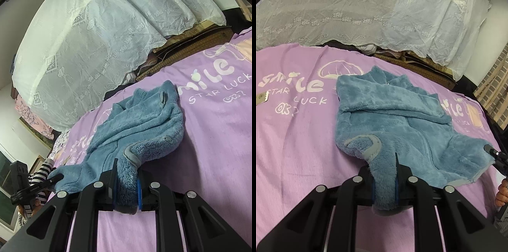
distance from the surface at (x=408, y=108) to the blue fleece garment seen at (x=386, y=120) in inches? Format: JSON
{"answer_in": 2.8}
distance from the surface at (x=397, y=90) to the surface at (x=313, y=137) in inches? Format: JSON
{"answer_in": 10.1}
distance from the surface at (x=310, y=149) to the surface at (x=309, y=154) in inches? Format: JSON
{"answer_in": 0.4}
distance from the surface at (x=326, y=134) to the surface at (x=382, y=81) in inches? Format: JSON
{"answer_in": 9.8}
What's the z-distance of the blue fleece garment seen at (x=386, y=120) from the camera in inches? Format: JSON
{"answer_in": 10.2}
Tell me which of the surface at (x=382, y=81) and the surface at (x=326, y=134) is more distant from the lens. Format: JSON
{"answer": "surface at (x=382, y=81)"}
